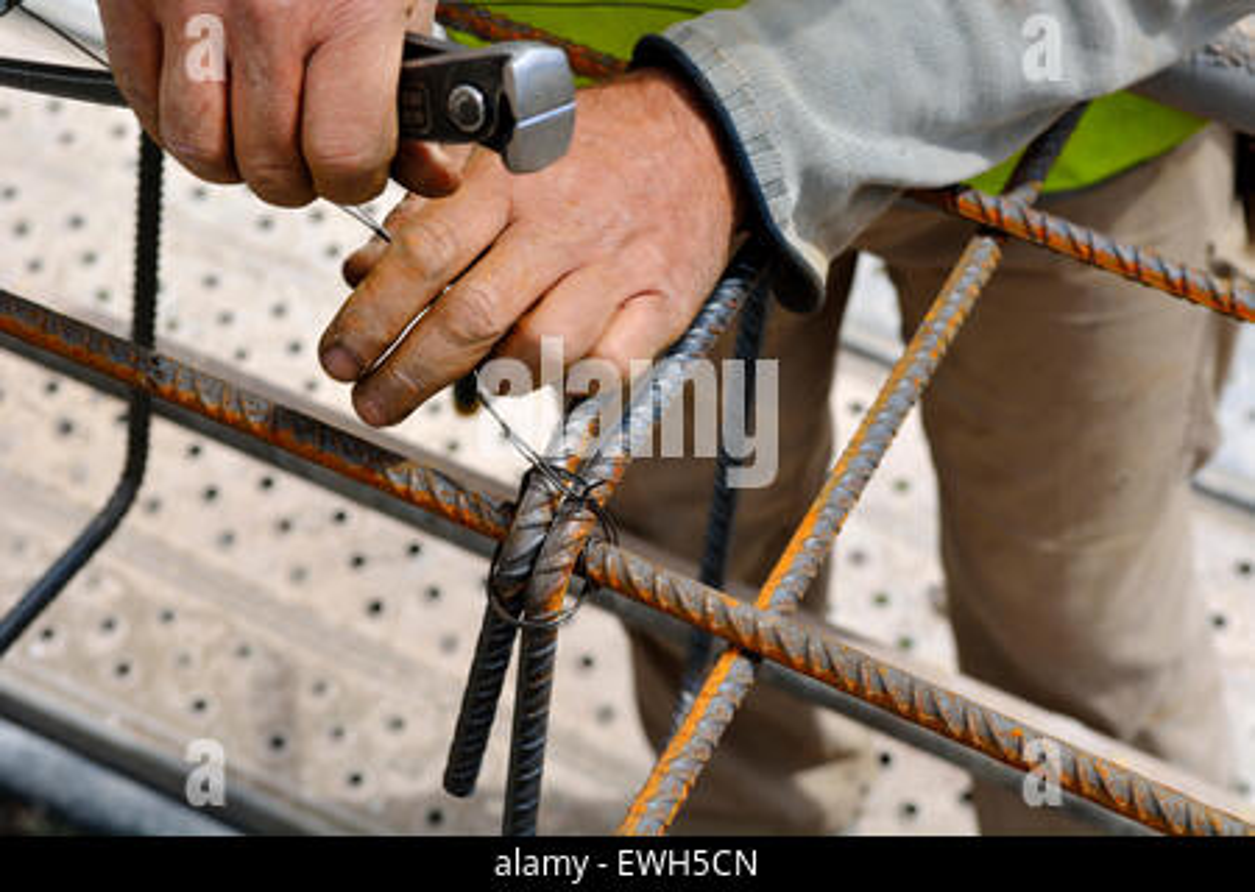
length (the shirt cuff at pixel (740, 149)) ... 0.120 meters
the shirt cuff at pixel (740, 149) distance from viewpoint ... 0.866 meters
